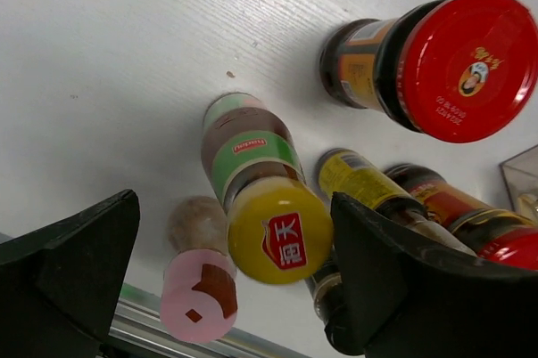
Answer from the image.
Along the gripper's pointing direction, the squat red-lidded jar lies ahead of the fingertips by 1.8 inches.
